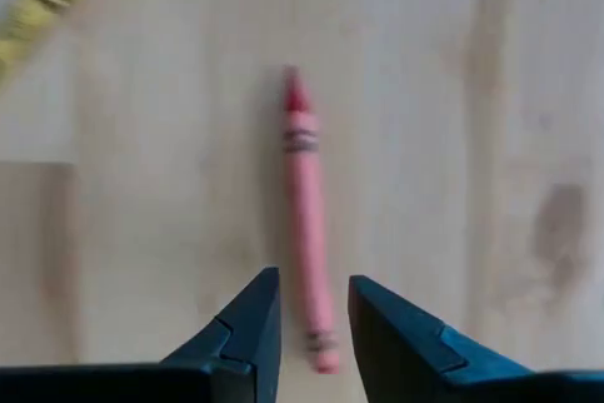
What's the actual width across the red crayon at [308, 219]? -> about 1.1cm
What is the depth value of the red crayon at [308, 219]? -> about 12.7cm
